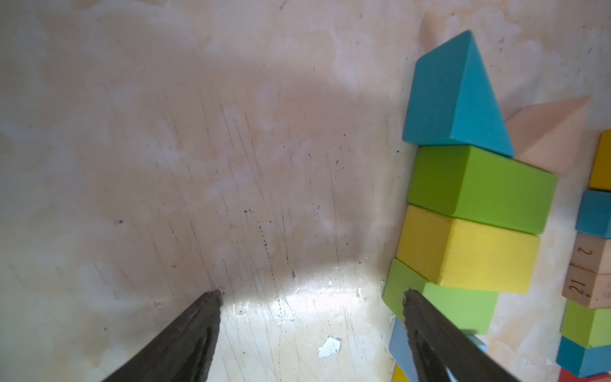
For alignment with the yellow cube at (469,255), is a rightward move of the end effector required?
yes
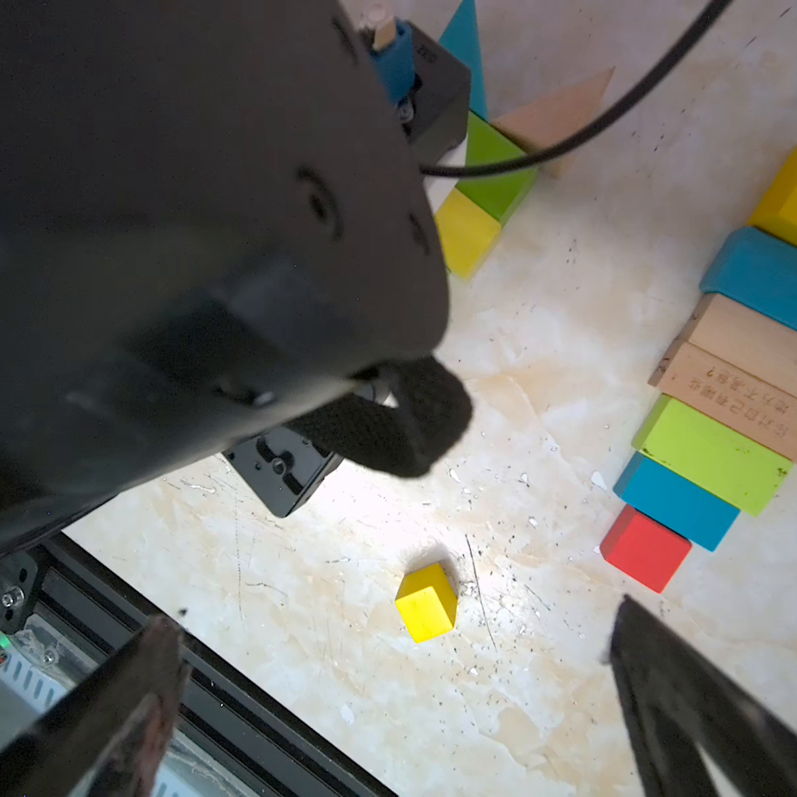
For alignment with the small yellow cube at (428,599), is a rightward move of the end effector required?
yes
